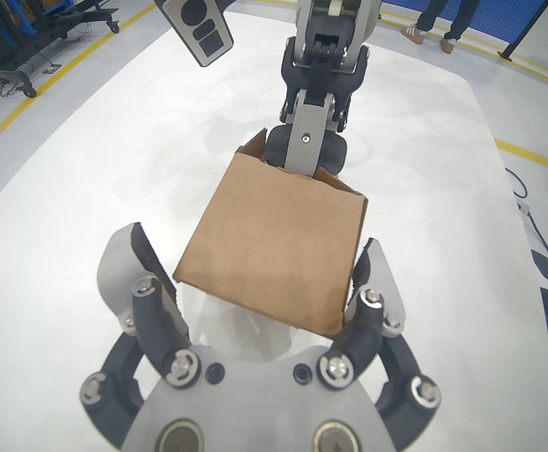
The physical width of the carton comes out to 3 in.
